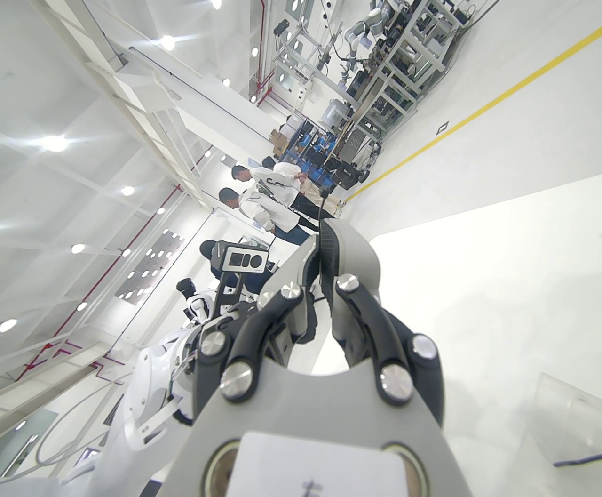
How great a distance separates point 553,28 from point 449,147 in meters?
0.99

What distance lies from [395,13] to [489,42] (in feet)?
4.76

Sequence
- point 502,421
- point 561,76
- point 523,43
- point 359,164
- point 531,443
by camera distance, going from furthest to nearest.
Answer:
1. point 359,164
2. point 523,43
3. point 561,76
4. point 502,421
5. point 531,443

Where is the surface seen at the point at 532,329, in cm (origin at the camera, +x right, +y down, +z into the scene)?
(24.0, 10.9, 23.6)

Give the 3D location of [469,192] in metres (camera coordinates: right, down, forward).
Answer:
(1.035, -0.275, 1.438)

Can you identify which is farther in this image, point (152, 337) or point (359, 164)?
point (152, 337)

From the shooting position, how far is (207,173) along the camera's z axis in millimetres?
6879

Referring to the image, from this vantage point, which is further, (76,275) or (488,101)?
(76,275)

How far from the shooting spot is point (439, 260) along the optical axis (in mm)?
404

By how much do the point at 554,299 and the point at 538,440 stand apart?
140 millimetres

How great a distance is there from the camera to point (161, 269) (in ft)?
19.78

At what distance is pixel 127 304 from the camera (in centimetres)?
566.9

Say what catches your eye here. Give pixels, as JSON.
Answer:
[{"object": "black strip", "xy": [324, 193]}, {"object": "clear plastic container", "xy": [563, 408]}]

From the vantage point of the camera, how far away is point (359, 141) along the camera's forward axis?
171.88 inches

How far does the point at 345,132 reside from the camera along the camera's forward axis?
4.14 m

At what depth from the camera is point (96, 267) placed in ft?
17.52

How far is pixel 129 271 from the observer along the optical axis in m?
5.76

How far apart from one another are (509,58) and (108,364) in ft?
30.34
